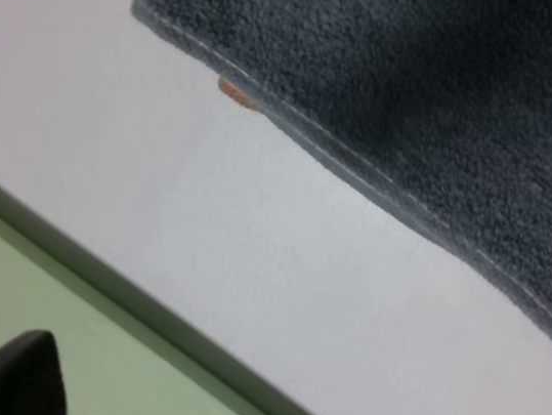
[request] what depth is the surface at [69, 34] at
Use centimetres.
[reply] 23.2
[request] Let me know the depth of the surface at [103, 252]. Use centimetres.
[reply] 26.3
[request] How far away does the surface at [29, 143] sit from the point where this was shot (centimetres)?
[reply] 26.2
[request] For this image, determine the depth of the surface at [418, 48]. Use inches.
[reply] 6.3
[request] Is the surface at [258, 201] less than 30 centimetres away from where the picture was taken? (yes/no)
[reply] Yes
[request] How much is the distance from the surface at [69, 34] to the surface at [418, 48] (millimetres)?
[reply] 135
